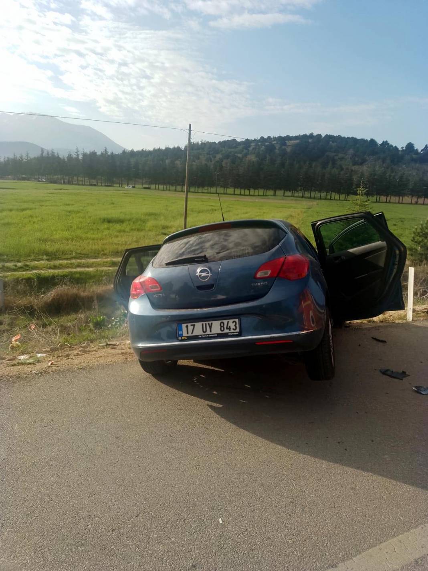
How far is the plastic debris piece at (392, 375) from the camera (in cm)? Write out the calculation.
Edges: (379, 371), (409, 375)
True span ~ 29.4 cm
Span in the image = sqrt((409 - 379)**2 + (375 - 371)**2) = 30 px
Focal length ~ 440 px
Distance from the camera = focal length * true span / span in the image = 440 * 29.4 / 30 = 431.2 cm
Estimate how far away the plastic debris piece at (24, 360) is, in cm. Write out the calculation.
Edges: (13, 360), (39, 359)
True span ~ 27.4 cm
Span in the image = sqrt((39 - 13)**2 + (360 - 359)**2) = 26 px
Distance from the camera = focal length * true span / span in the image = 440 * 27.4 / 26 = 463.7 cm
